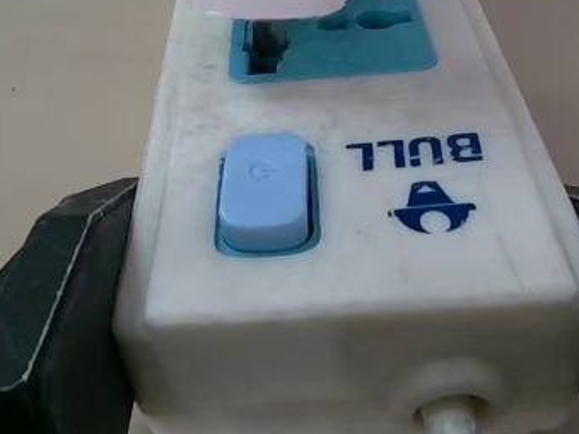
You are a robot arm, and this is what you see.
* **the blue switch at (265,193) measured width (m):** 0.011
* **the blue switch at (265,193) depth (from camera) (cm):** 7.8
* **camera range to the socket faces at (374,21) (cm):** 11.1
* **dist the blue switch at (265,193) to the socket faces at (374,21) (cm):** 4.5
